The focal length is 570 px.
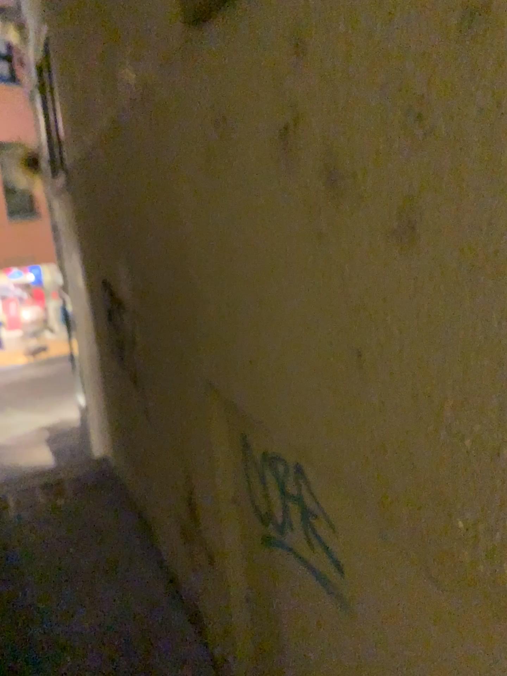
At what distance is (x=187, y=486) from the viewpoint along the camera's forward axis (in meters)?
2.90

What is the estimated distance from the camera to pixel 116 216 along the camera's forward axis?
3.30 meters

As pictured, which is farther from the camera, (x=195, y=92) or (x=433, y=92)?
(x=195, y=92)

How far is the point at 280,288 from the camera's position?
1.45 metres

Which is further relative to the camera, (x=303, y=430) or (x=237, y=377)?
(x=237, y=377)

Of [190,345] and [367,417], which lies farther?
[190,345]

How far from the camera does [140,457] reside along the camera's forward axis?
4082mm

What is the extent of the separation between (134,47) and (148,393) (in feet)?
6.18

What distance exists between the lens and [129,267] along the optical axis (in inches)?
125

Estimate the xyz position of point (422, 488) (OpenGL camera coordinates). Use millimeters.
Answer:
(309, -286, -1034)

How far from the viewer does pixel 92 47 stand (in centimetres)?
312

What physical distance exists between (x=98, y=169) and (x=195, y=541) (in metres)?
2.32

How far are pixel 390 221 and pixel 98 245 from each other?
358 cm

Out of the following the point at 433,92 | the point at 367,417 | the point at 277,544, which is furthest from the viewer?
the point at 277,544

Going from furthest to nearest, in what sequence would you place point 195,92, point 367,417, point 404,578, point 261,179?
point 195,92 → point 261,179 → point 404,578 → point 367,417

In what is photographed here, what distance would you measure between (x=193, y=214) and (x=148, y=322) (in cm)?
112

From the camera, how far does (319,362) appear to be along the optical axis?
4.30ft

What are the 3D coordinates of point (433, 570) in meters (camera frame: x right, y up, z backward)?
(0.35, -0.47, -1.12)

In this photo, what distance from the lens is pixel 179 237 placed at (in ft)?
7.09

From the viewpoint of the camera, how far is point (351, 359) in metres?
1.18

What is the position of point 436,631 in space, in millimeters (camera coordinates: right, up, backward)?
(380, -623, -1182)

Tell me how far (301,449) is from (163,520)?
230 cm

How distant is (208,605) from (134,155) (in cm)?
217
